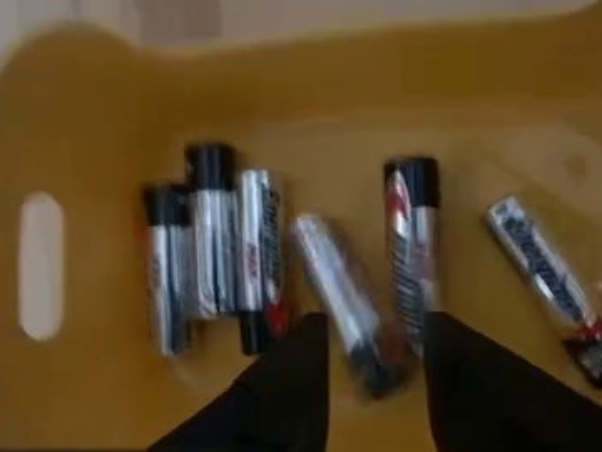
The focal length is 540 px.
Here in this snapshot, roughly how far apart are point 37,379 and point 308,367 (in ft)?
0.239

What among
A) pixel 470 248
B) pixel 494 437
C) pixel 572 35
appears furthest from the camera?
pixel 470 248

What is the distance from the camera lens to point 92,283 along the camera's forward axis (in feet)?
0.448

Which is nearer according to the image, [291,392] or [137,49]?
[291,392]

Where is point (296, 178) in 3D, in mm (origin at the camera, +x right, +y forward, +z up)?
(-1, 148, 13)

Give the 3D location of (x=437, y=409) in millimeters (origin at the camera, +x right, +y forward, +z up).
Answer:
(24, 92, -32)

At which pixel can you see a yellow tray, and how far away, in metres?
(34,87), 0.117 metres

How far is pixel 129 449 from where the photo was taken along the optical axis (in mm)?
130

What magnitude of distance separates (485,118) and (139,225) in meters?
0.096

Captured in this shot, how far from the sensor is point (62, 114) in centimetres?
12.5

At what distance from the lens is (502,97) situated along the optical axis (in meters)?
0.133

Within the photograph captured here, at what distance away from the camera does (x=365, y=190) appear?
14.2 centimetres

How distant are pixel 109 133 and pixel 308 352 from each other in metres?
0.084

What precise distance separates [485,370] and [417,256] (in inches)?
2.16

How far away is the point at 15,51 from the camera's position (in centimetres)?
11.1

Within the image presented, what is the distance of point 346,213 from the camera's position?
0.470ft

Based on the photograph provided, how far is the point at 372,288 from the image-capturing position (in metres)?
0.139

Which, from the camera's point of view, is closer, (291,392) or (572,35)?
(291,392)
